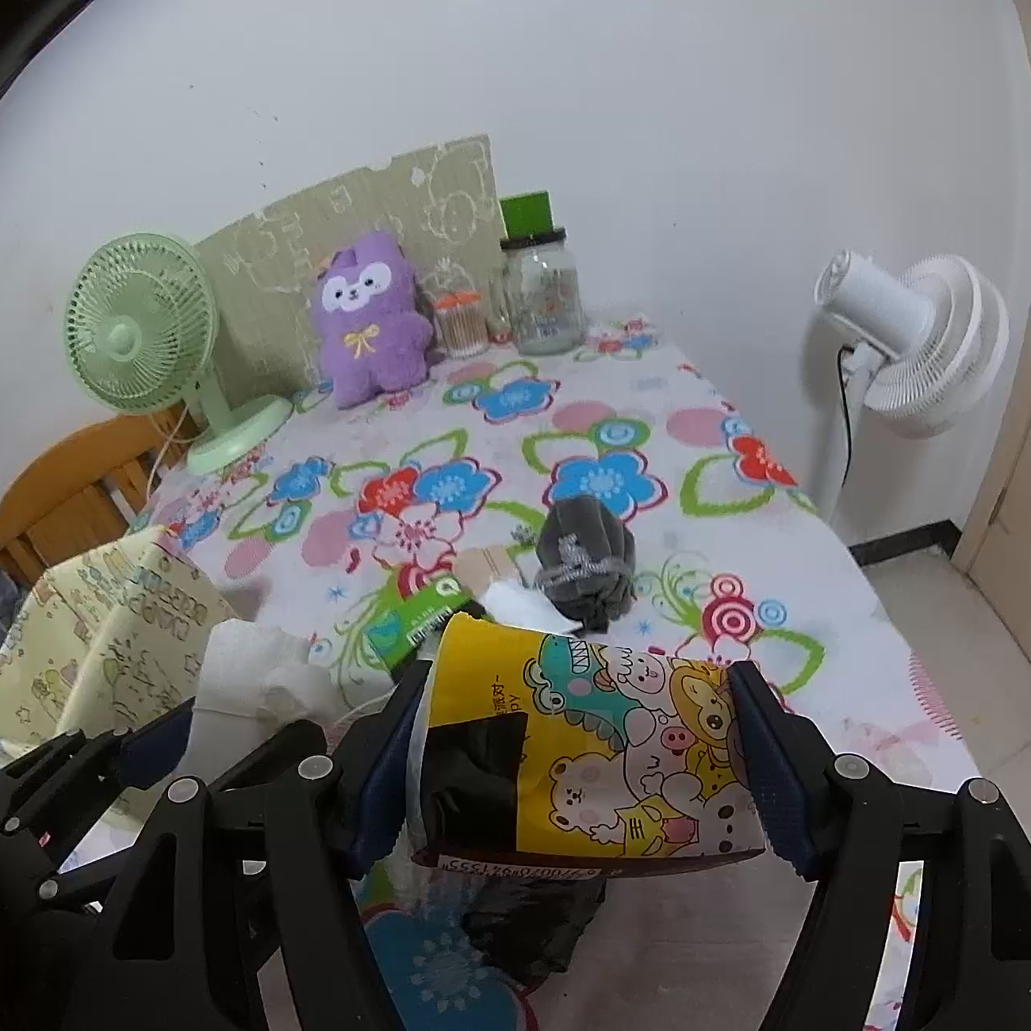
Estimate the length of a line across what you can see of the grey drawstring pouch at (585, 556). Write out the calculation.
Actual size ≈ 6.3 cm
Opposite edges: (585, 495), (585, 628)
Size in the image = 628 - 495 = 133 px
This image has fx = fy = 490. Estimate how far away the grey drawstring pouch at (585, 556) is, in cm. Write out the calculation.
Depth = focal length × actual size / size in the image = 490 × 6.3 / 133 = 23.2 cm
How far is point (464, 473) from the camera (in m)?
0.36
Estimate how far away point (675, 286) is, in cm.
62.2
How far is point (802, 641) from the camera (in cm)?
21.6
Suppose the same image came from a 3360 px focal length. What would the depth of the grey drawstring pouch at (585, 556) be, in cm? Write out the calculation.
Depth = focal length × actual size / size in the image = 3360 × 6.3 / 133 = 159.2 cm
